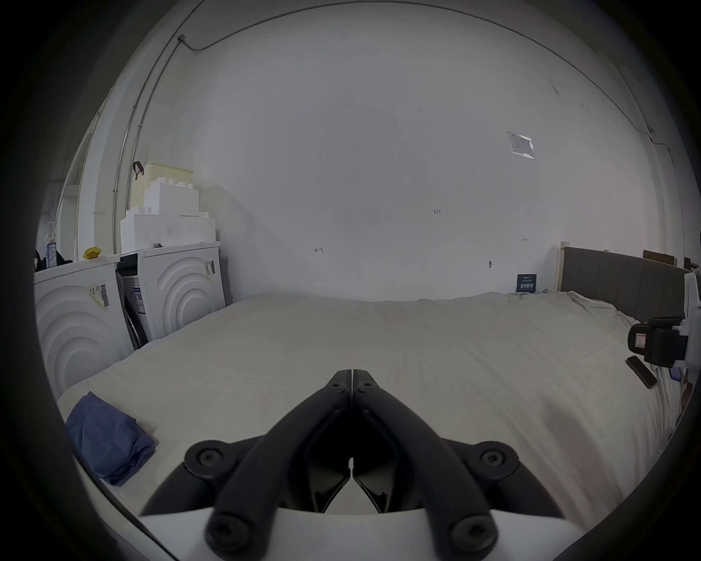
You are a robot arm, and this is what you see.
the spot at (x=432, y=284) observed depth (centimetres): 108.2
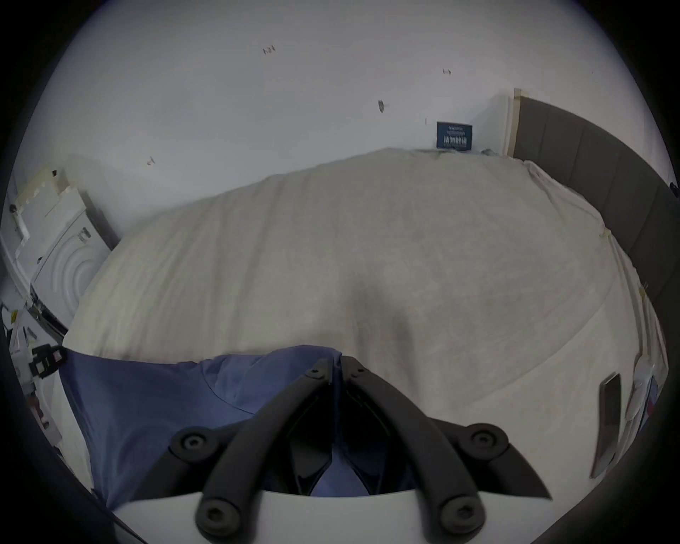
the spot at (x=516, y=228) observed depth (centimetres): 27.5
